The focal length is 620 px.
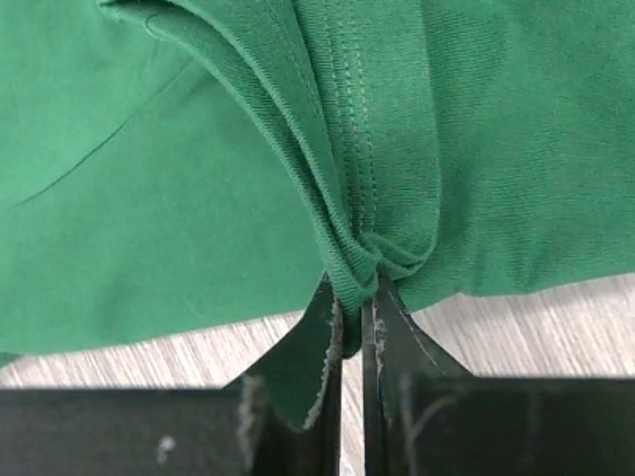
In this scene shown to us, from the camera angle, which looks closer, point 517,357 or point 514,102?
point 514,102

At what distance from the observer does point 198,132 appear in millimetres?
231

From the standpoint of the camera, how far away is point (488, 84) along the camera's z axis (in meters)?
0.173

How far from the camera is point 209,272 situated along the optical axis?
0.801 ft

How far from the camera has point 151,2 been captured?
0.466ft

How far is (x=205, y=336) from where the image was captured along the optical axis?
0.881ft

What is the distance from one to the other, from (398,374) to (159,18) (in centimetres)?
9.9

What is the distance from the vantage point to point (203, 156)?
0.232 m

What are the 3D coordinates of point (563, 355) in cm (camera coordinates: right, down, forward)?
(8.2, 3.9, 20.1)

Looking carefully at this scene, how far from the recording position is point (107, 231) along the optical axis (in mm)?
256

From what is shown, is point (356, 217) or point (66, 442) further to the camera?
point (356, 217)

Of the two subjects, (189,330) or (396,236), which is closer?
(396,236)

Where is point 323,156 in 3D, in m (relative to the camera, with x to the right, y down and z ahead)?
(0.001, -0.019, 0.140)

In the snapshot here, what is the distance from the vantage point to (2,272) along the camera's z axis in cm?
27.7

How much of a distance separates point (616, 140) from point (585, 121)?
0.010 meters

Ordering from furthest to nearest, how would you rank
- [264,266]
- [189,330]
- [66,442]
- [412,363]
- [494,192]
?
[189,330] → [264,266] → [494,192] → [412,363] → [66,442]

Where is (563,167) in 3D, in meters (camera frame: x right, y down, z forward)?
(0.071, -0.020, 0.172)

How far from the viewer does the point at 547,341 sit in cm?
20.2

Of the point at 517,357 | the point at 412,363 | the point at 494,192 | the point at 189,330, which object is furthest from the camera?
the point at 189,330

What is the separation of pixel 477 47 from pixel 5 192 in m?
0.222

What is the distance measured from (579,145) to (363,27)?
0.232 ft

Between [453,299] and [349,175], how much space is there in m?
0.082
